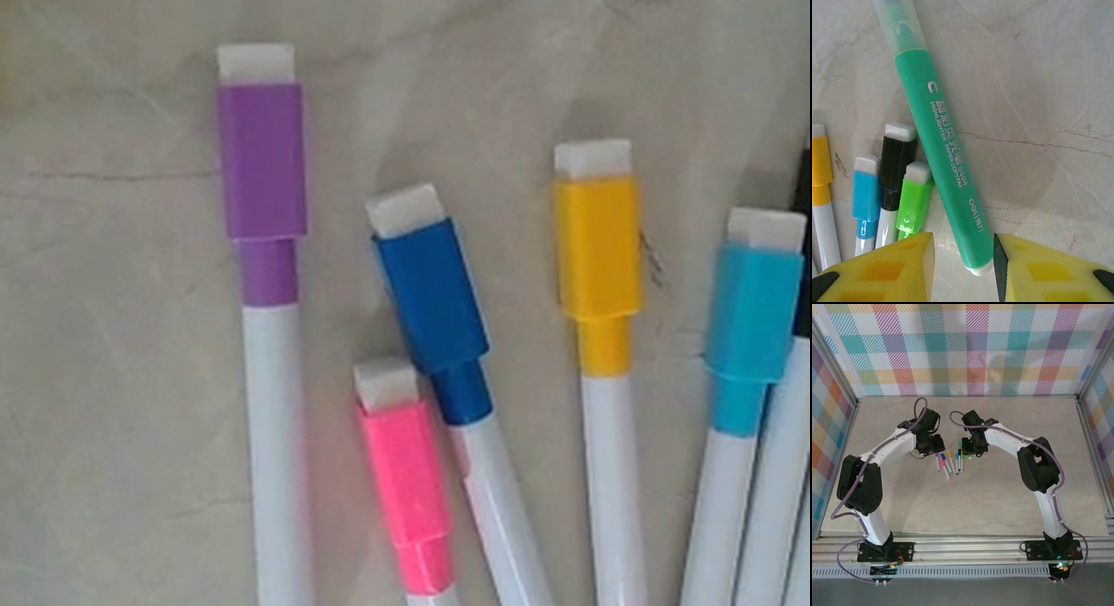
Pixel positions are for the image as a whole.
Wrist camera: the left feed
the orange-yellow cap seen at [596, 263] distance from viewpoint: 17.4 cm
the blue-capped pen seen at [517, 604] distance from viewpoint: 18.5 cm
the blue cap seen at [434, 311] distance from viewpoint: 17.0 cm
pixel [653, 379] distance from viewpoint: 19.1 cm
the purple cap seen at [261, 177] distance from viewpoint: 16.1 cm
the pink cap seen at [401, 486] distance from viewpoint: 17.3 cm
